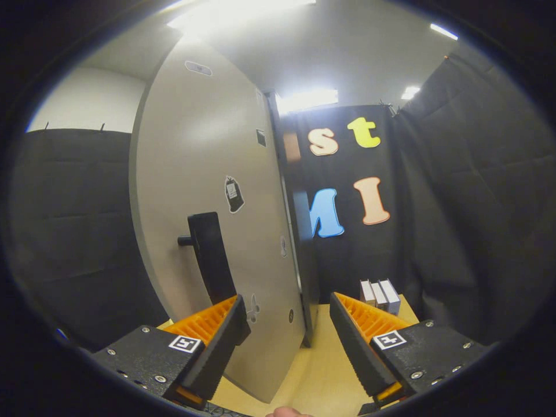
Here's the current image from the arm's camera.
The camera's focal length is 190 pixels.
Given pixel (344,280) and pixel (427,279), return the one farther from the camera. pixel (344,280)
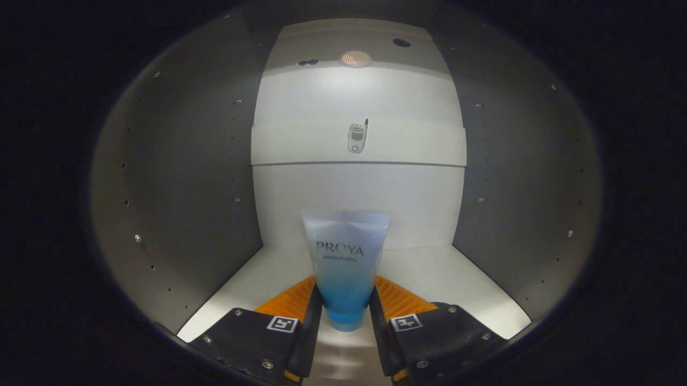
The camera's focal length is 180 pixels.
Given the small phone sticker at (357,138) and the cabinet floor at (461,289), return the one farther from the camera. the small phone sticker
